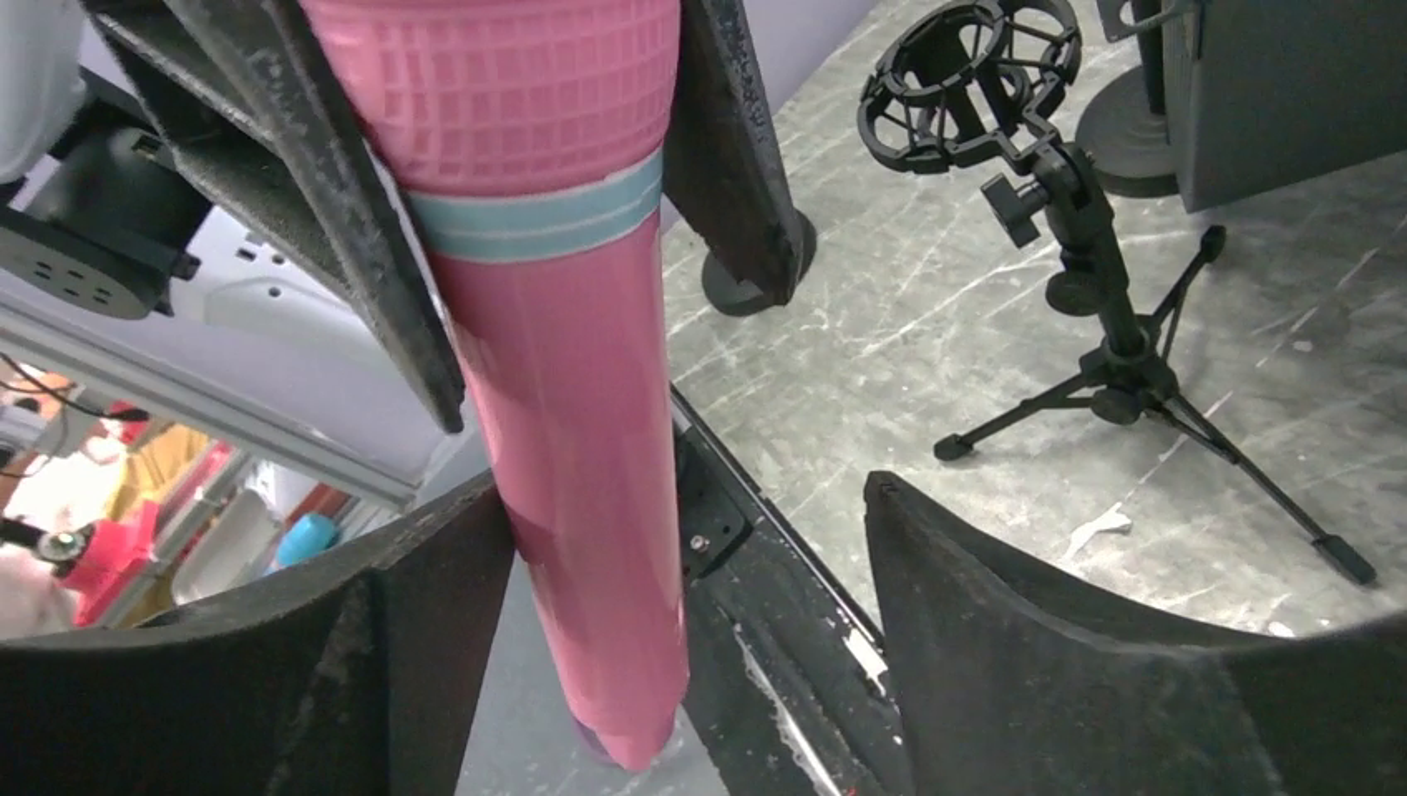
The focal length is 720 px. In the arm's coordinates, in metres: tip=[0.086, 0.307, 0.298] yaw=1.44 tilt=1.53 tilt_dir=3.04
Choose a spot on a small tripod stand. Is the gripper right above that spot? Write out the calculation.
Small tripod stand: at (1125, 372)
Spot straight below the gripper: (1061, 739)
Offset right in the image ≈ 0.085 m
Offset up in the image ≈ 0.135 m
Image right, in the arm's axes = (cos(yaw), sin(yaw)) = (cos(1.44), sin(1.44)) = (0.130, 0.991)
Image up, in the arm's axes = (-sin(yaw), cos(yaw)) = (-0.991, 0.130)
Move = offset right × image right + offset up × image up = 0.085 × (0.130, 0.991) + 0.135 × (-0.991, 0.130) = (-0.123, 0.102) m
Goal = tip + move = (0.086, 0.307) + (-0.123, 0.102) = (-0.037, 0.409) m
Distance to move = √((-0.123)² + 0.102²) = 0.160 m
Lined up (within 0.02 m)? 0.160 ≥ 0.02, so no
